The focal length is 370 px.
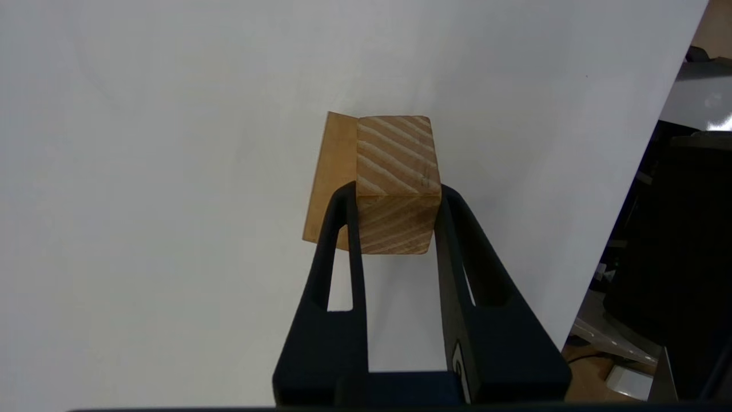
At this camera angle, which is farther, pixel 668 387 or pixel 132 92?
pixel 668 387

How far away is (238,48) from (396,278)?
5.94 inches

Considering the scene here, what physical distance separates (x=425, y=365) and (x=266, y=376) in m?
0.10

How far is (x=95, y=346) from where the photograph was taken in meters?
0.23

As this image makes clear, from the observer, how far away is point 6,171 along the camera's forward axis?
21.2 centimetres

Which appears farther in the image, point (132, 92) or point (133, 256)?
point (133, 256)

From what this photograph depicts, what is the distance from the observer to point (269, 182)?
0.20m

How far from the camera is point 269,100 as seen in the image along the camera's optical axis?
0.641 feet

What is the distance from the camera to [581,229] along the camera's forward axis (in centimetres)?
20.3

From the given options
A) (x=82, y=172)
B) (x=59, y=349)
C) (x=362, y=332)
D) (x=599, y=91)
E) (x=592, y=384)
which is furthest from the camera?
(x=592, y=384)

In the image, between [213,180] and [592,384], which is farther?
[592,384]

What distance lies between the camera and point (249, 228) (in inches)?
8.32

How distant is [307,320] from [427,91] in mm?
149

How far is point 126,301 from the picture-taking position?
22.7 centimetres

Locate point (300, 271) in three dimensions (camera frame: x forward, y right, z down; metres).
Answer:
(0.216, -0.042, 0.035)

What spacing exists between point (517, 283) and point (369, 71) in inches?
5.63

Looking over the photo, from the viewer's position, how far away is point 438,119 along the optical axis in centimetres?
19.4

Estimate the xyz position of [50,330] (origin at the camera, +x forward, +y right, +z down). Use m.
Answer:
(0.235, -0.206, 0.077)

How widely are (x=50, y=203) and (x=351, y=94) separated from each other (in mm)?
189

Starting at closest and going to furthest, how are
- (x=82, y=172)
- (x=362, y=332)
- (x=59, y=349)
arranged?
(x=362, y=332) < (x=82, y=172) < (x=59, y=349)

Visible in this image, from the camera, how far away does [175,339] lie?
0.756ft

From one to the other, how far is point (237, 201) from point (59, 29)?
128mm

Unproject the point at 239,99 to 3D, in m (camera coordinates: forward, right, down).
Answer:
(0.196, -0.071, -0.059)
